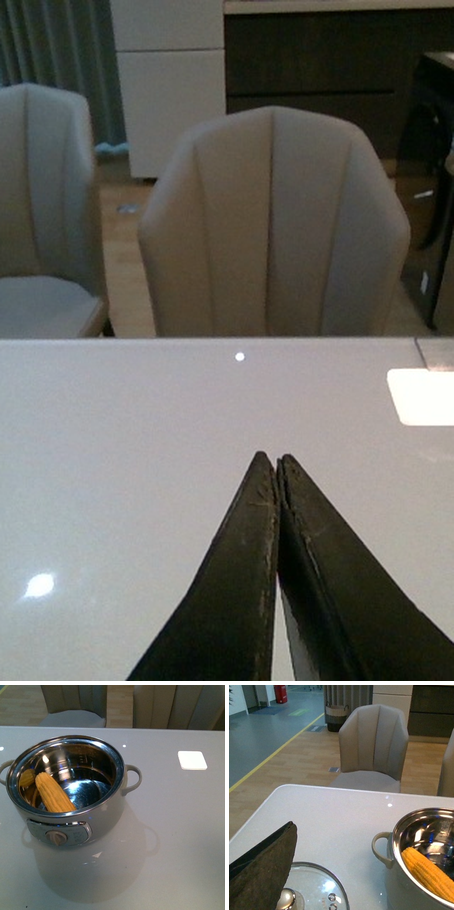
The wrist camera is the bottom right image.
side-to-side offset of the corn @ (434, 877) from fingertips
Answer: 10.9 cm to the right to line up with the corn @ (434, 877).
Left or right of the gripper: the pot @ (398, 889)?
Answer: Right, I think.
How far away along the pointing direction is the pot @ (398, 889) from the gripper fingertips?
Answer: 14.9 cm or so.
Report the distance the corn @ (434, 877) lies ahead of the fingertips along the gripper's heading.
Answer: 14.4 cm.
